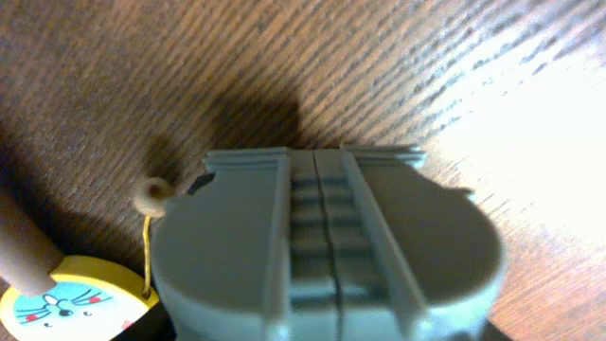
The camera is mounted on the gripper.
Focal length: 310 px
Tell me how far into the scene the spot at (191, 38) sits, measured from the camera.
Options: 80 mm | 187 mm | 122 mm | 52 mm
80 mm
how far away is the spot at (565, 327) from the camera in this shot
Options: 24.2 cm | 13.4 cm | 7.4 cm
13.4 cm
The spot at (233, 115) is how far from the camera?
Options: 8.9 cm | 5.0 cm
8.9 cm
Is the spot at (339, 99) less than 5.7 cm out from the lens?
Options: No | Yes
No
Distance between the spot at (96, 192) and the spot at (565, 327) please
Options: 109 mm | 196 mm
196 mm
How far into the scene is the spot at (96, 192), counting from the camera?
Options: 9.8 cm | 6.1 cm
9.8 cm
